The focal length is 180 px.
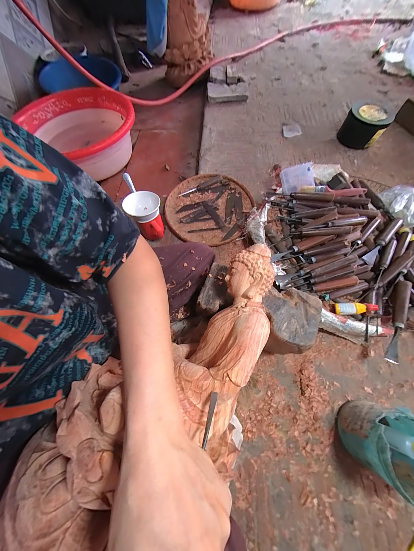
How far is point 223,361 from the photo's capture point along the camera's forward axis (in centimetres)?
21.5

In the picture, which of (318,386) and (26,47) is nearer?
(318,386)

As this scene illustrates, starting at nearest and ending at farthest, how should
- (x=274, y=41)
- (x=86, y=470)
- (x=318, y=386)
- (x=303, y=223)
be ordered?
(x=86, y=470), (x=318, y=386), (x=303, y=223), (x=274, y=41)

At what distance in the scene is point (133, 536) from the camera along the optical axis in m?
0.106

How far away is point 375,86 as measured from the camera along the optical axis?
809mm

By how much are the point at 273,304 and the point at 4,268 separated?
32.9cm

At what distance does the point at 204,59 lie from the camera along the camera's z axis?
42.92 inches

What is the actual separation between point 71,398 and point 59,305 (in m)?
0.109

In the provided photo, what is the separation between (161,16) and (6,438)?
2.005m

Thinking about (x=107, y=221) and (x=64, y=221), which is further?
(x=107, y=221)

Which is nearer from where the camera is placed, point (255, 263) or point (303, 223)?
point (255, 263)

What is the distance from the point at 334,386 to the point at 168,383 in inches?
16.03

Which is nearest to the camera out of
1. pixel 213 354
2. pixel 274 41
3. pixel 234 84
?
pixel 213 354

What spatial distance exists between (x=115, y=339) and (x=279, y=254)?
0.397 meters

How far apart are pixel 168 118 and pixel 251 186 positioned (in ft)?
2.291

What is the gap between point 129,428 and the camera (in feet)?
0.454

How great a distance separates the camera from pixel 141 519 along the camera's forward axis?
11.0cm

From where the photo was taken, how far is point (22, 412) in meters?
0.201

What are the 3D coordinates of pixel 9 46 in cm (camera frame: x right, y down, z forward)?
(-99.3, -115.1, 91.0)

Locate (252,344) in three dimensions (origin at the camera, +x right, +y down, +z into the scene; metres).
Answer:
(0.054, 0.081, 0.213)

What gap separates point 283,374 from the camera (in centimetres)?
40.4

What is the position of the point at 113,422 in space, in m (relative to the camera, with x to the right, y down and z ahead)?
(-0.084, 0.132, 0.163)

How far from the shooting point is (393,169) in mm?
640
